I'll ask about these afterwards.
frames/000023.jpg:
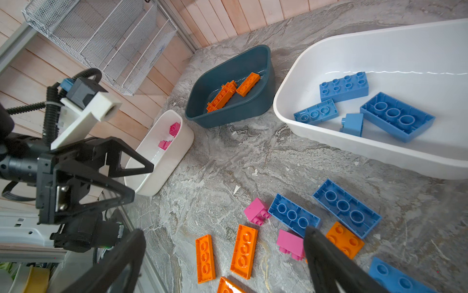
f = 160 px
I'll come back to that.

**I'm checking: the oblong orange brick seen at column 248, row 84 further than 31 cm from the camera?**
Yes

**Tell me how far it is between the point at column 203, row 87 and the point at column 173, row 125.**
15.3 cm

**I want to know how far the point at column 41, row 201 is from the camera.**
17.0 cm

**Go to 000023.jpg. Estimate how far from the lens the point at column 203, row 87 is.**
50.9 cm

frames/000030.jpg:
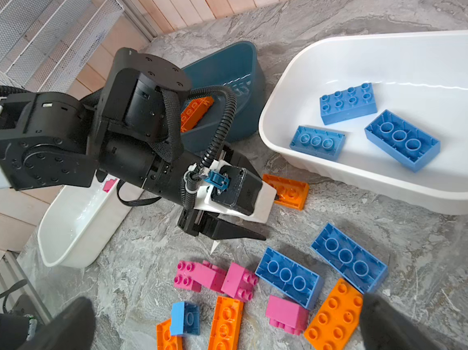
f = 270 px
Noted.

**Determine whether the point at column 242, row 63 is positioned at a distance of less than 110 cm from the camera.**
Yes

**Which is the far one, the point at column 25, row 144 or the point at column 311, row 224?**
The point at column 311, row 224

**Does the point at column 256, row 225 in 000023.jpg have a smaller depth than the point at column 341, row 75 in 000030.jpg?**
Yes

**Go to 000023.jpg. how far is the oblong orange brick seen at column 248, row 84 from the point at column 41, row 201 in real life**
42.0 cm

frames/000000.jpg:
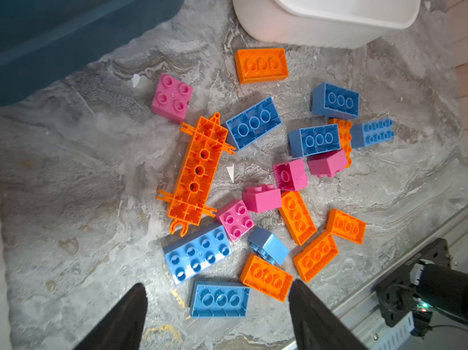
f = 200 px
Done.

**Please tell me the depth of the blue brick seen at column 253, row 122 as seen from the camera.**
22.6 cm

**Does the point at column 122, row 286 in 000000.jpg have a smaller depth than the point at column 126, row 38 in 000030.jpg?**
Yes

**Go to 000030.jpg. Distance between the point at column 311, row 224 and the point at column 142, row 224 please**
29.6 cm

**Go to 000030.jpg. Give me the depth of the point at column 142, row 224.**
48.1 cm

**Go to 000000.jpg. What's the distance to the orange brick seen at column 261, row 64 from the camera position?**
24.0 cm

